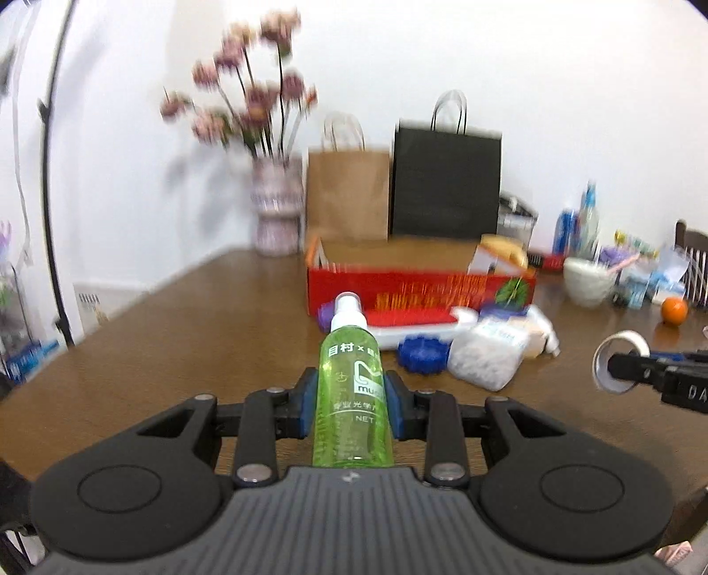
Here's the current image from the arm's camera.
Between the green spray bottle at 352,389 and the blue lid at 421,349, the one lying at greater depth is the blue lid.
The depth at point 357,121 is 772 millimetres.
The distance separating the roll at 601,354 and the green spray bottle at 352,389 is roughly 191 millimetres.
The actual distance between point 357,121 and the blue lid at 421,349 is close to 677 millimetres.
The estimated depth of the roll at 601,354 from the camera is 190 millimetres.
Looking through the camera, point 543,160 is about 766 millimetres away.
